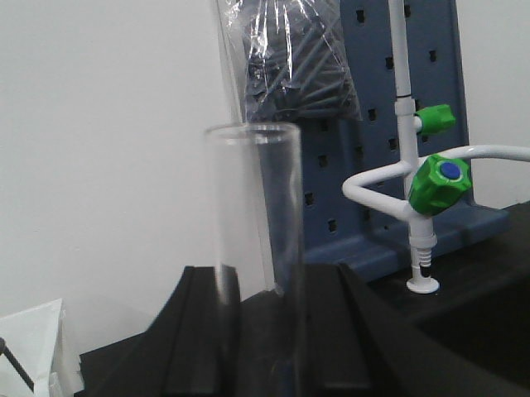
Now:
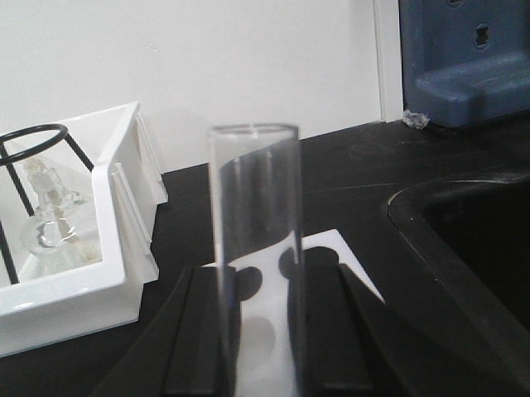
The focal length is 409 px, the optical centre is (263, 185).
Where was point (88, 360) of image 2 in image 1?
out of view
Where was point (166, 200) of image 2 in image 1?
[82, 388]
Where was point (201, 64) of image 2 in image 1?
[119, 258]
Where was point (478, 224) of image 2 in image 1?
hidden
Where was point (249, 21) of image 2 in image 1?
[160, 223]
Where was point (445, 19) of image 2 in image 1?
[305, 216]
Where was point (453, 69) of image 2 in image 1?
[316, 250]
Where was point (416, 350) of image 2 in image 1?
on the gripper
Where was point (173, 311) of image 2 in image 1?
on the gripper
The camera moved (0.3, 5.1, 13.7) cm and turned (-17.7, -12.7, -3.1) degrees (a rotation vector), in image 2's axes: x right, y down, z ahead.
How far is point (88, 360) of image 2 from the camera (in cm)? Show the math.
Match in image 1: out of view, so can't triangulate
Estimated depth ≈ 28.0 cm
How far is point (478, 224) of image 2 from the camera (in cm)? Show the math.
Match in image 1: hidden, so can't triangulate
Estimated depth ≈ 36.9 cm
